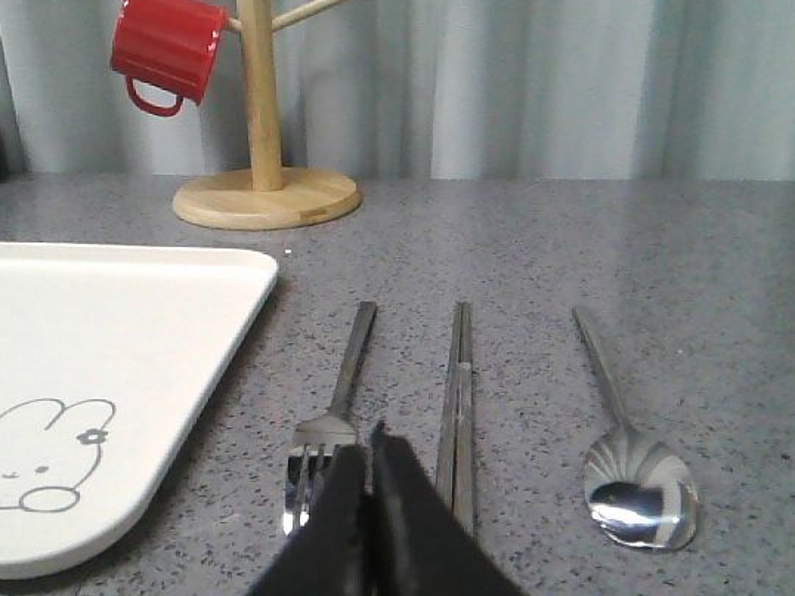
[INFO] claw tip to the spoon seen at column 631, row 463 distance (inches): 7.2
[INFO] gap fingertips the fork seen at column 337, row 404 (inches): 7.7
